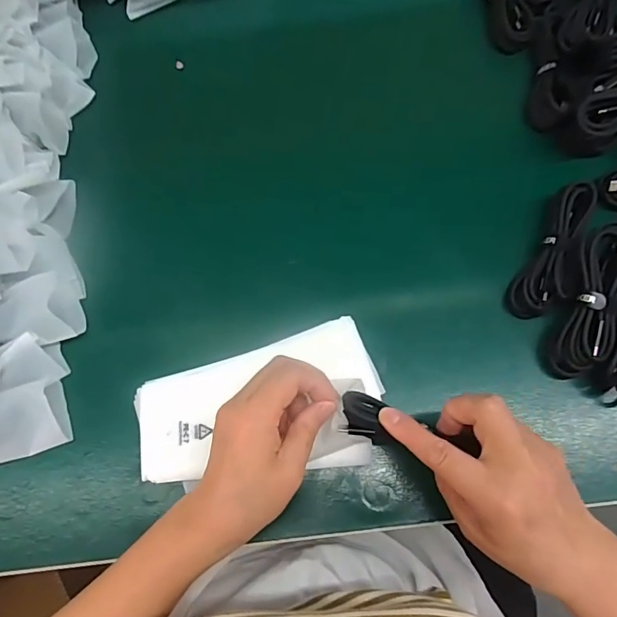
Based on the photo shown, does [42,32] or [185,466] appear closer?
[185,466]

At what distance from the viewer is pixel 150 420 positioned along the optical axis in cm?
34.6

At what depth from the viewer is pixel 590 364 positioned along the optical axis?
344mm

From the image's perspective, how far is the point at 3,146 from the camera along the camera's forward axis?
1.213 feet

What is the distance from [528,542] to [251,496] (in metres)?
0.16

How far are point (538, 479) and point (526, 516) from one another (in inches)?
0.84

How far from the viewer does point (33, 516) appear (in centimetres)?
34.1

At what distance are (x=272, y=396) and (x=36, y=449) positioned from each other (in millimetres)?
213

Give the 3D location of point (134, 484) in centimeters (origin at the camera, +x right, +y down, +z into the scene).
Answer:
(-13.6, 14.0, 34.7)

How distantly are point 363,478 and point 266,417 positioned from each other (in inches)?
4.18

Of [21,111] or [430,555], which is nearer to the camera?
[430,555]

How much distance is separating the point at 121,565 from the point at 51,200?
0.30 meters

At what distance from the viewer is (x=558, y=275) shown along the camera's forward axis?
0.36 meters

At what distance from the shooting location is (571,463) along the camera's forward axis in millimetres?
336

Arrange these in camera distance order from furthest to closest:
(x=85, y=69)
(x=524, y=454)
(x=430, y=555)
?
(x=85, y=69)
(x=430, y=555)
(x=524, y=454)

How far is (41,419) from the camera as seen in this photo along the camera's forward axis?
34.6 centimetres

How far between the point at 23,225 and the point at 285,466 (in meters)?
0.29

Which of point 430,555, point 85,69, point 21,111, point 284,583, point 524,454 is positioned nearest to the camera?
point 524,454

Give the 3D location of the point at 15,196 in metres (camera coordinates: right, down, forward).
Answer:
(-0.237, -0.086, 0.385)

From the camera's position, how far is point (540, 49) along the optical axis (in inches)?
17.21

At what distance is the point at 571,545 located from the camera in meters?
0.26

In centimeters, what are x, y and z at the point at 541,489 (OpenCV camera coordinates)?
(13.0, 10.3, 25.4)

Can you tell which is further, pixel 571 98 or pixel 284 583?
pixel 571 98
